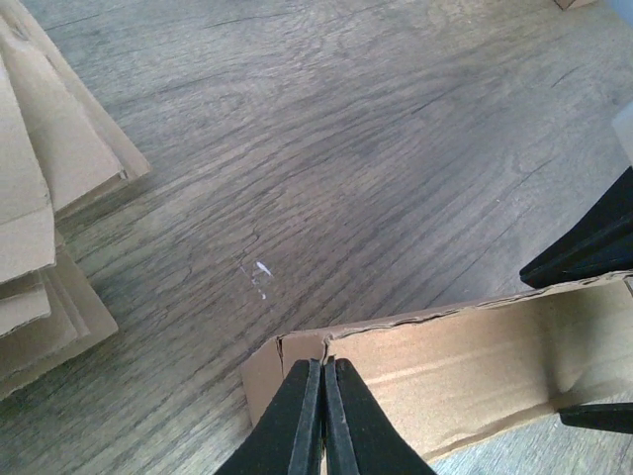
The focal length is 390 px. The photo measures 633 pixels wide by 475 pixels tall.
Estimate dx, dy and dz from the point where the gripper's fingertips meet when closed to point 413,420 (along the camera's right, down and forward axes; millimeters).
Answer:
(31, 26, 36)

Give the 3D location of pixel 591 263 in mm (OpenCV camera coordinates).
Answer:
(113, 10, 160)

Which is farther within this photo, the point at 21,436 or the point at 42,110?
the point at 42,110

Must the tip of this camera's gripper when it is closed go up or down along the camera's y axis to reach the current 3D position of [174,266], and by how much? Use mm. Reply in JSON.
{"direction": "up", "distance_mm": 20}

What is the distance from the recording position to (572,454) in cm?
24.8

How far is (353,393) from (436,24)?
41.7cm

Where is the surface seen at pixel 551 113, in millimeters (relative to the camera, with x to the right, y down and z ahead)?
(233, -128, 386)

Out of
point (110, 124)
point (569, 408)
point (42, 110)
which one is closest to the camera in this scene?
point (569, 408)

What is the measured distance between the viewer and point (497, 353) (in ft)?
0.48

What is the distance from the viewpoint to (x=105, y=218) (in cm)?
22.0

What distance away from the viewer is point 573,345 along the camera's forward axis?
161mm

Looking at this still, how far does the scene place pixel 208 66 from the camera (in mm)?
284

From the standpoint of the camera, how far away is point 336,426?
6.2 cm

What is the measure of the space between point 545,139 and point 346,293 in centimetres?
26.7

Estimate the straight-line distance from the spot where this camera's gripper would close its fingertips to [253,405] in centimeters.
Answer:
10.4

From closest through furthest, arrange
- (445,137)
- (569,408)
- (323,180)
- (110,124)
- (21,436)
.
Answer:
(569,408) → (21,436) → (110,124) → (323,180) → (445,137)

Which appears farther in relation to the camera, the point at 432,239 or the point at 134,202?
the point at 432,239

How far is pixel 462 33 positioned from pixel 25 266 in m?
0.42

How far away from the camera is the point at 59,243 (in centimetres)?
20.5

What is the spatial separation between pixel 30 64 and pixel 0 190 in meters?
0.08

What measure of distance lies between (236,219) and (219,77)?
0.12 meters

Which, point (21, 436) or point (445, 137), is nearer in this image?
point (21, 436)

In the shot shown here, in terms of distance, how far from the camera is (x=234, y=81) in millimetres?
285

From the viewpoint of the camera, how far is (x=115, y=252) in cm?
21.4

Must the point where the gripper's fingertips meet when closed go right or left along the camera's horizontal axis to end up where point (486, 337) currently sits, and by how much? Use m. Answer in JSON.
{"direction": "right", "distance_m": 0.063}

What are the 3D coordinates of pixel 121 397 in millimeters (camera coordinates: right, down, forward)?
(-98, 77, 189)

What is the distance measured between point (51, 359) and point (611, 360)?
243 mm
